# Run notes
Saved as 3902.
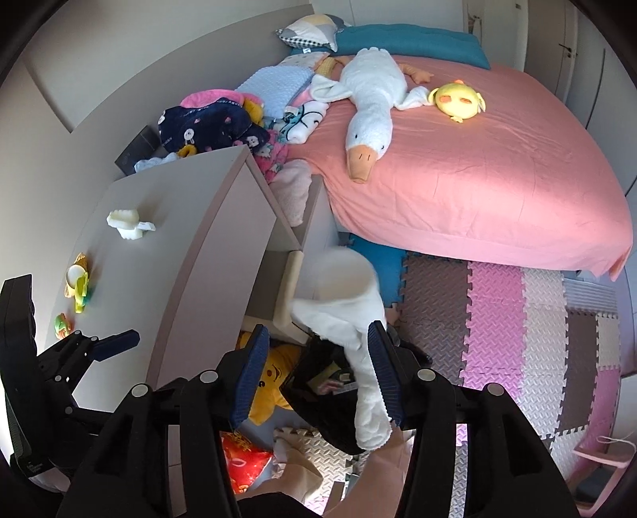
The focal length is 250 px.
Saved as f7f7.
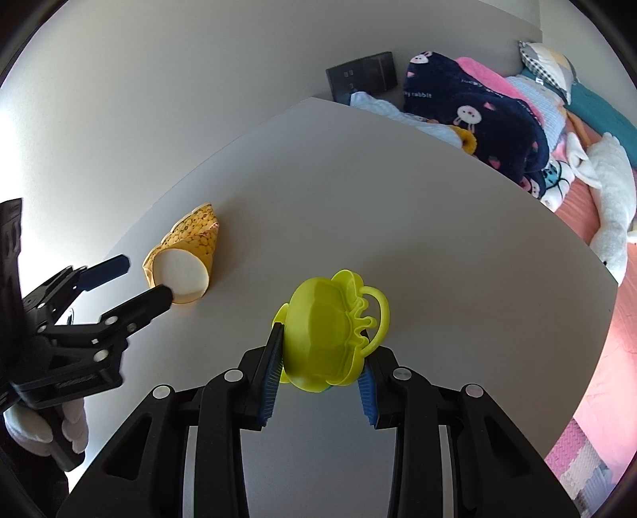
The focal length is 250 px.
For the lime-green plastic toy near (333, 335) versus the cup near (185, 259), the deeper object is the cup.
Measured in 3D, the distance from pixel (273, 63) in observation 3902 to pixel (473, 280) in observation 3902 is 1642 mm.
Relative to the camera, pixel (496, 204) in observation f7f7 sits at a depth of 164 mm.
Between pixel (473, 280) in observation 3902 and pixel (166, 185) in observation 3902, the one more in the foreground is pixel (166, 185) in observation 3902.
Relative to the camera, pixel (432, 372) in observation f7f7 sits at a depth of 125 mm.
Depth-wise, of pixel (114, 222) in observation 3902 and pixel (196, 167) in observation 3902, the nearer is pixel (114, 222) in observation 3902.
